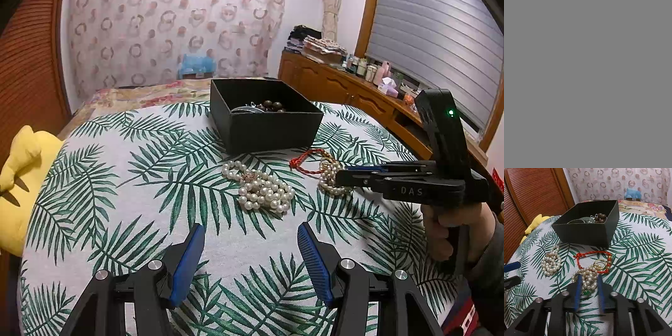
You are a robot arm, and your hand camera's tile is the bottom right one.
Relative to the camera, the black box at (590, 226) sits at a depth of 14.1 centimeters.
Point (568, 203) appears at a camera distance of 126.4 centimeters.
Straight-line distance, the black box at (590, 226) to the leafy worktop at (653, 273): 13.0 centimeters.
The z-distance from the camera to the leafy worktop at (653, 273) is 10.6 centimeters.
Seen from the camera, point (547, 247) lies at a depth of 23.0 centimeters.
